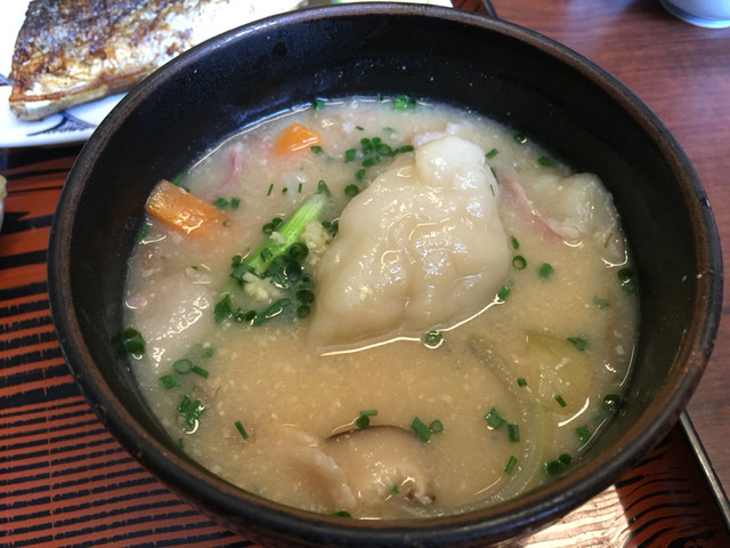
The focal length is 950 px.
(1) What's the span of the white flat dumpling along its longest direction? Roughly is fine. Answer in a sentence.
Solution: The longest measurement of the white flat dumpling is around 57 millimeters.
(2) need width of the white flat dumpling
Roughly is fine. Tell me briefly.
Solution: Width-wise, the white flat dumpling comes in at 40 millimeters.
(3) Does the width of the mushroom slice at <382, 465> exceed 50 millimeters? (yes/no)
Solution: no
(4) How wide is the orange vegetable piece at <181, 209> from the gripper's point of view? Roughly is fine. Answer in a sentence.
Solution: The orange vegetable piece at <181, 209> is approximately 10 millimeters in width.
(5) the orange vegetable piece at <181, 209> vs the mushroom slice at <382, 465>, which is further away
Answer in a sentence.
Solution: Comparing the mushroom slice at <382, 465> and the orange vegetable piece at <181, 209>, the more distant object is the orange vegetable piece.
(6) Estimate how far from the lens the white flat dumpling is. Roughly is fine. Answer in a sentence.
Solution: The white flat dumpling appears at a camera distance of 223 millimeters.
